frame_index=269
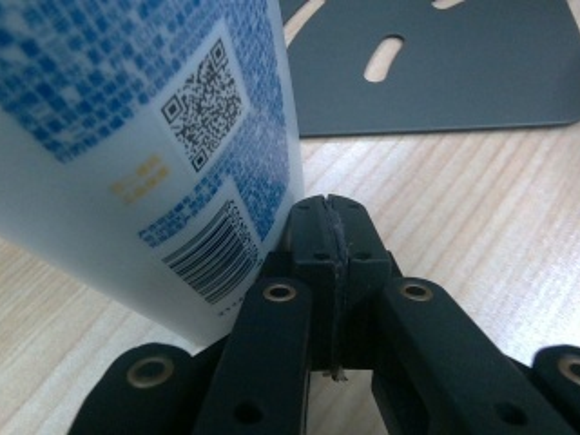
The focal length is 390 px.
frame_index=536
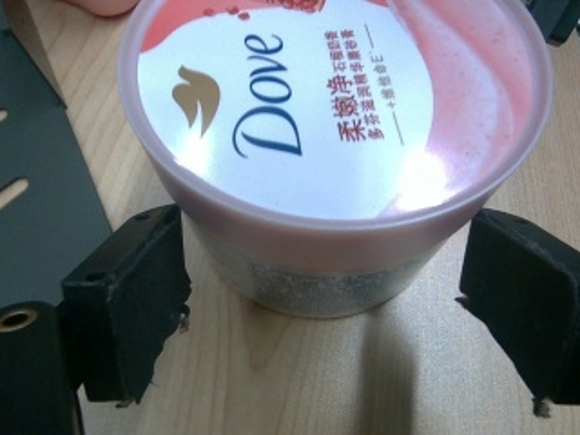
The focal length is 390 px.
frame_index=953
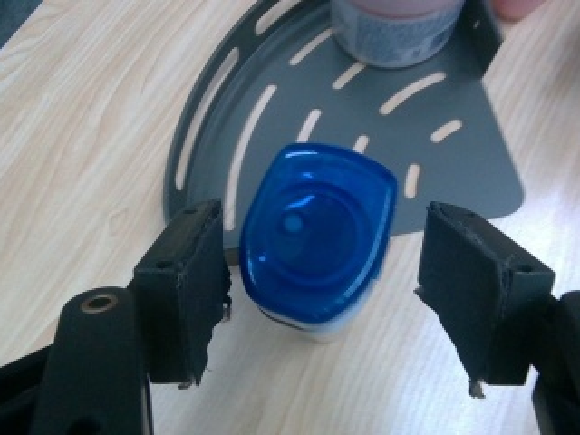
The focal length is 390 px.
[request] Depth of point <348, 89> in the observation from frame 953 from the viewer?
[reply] 11.4 inches.
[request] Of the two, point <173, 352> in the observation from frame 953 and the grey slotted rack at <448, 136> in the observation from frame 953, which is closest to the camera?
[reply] I'd say point <173, 352> in the observation from frame 953.
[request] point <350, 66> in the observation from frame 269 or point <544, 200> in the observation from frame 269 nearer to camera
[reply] Going with point <544, 200> in the observation from frame 269.
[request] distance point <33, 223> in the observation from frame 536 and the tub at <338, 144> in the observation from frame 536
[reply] Estimated: 5.1 inches.
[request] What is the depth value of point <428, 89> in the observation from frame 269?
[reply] About 5.3 inches from the camera.
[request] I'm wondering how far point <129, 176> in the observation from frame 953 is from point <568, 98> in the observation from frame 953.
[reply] Somewhere around 12.4 inches.
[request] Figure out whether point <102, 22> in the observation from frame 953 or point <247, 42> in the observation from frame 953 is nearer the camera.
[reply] Point <247, 42> in the observation from frame 953 is closest.
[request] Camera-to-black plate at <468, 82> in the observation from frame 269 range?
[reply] The depth is 5.2 inches.
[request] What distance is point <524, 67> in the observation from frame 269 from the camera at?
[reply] It's 5.2 inches away.
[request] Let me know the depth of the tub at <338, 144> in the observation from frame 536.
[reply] 2.7 inches, roughly.
